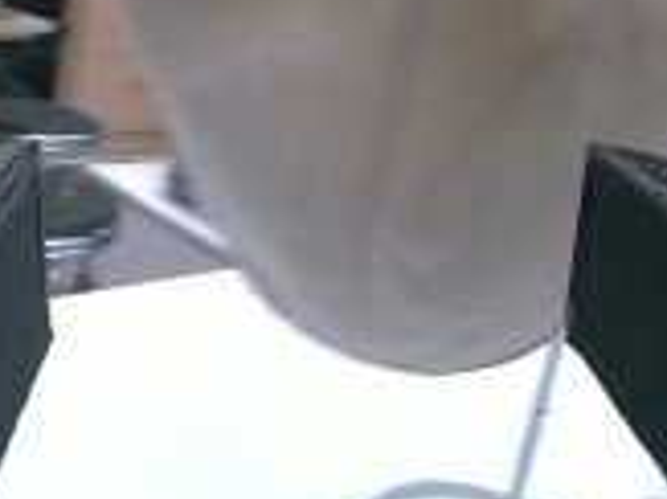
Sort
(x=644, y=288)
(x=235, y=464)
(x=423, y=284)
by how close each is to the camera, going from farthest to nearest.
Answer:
1. (x=235, y=464)
2. (x=423, y=284)
3. (x=644, y=288)

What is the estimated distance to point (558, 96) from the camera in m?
0.230

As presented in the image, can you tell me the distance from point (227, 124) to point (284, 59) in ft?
0.094

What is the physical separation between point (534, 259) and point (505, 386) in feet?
1.242

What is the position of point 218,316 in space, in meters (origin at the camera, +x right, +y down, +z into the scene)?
(-0.079, 0.045, 0.607)

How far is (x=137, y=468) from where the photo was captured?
0.429 meters

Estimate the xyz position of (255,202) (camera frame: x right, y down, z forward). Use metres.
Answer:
(-0.025, -0.015, 0.274)

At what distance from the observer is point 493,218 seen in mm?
243

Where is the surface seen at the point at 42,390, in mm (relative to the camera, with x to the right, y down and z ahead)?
(-157, 76, 472)

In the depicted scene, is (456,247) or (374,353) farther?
(374,353)

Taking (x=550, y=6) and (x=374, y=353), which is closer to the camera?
(x=550, y=6)

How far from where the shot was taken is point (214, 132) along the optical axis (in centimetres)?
27.4

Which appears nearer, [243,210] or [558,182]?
[558,182]

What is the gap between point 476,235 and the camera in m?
0.245

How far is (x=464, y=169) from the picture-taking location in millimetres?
239

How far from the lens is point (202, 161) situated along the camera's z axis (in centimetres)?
28.3

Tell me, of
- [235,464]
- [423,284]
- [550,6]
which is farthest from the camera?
[235,464]

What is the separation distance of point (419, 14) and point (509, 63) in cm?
2.7

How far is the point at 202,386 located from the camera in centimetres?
51.6

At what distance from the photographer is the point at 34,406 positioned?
17.87 inches

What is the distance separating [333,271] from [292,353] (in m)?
0.326

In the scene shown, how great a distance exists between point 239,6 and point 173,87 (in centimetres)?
3.6

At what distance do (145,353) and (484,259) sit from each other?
1.098ft
